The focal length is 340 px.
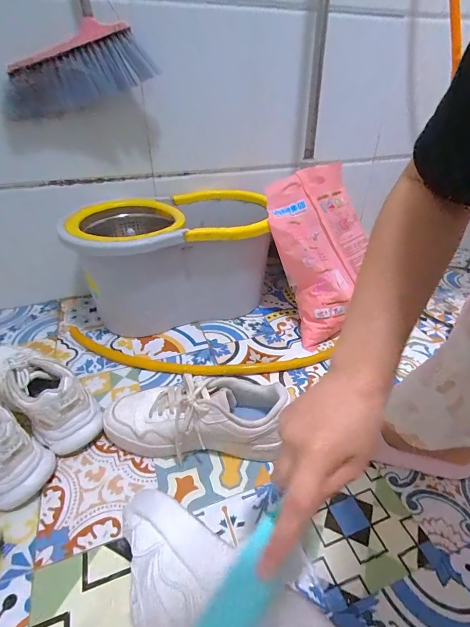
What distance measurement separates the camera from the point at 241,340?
0.711 metres

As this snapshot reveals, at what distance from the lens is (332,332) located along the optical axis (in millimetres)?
682

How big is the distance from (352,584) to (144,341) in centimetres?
51.9

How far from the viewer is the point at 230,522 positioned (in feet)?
1.404

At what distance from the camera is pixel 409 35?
2.515ft

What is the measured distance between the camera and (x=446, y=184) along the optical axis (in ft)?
0.961

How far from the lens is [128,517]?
1.187 ft

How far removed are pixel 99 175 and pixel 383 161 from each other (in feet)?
2.380

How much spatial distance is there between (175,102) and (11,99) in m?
0.291

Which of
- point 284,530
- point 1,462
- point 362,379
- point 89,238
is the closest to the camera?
point 284,530

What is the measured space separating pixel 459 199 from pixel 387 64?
707mm

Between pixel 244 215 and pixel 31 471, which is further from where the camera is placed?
pixel 244 215

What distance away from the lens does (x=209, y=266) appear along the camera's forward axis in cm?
67.3

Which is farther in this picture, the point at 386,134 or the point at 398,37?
the point at 386,134

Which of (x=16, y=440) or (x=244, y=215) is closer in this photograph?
(x=16, y=440)

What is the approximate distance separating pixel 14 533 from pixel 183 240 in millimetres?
480

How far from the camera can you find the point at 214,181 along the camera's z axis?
0.785m

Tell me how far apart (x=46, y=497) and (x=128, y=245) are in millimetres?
385

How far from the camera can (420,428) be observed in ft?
1.166

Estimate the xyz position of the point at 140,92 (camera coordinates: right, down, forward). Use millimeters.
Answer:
(-178, -413, 634)

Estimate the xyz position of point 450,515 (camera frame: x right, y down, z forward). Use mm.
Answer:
(277, 259, 435)

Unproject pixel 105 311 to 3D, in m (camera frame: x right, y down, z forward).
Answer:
(-0.257, -0.005, 0.671)

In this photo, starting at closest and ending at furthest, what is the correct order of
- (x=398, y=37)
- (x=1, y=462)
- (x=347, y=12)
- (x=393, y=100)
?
(x=1, y=462), (x=347, y=12), (x=398, y=37), (x=393, y=100)
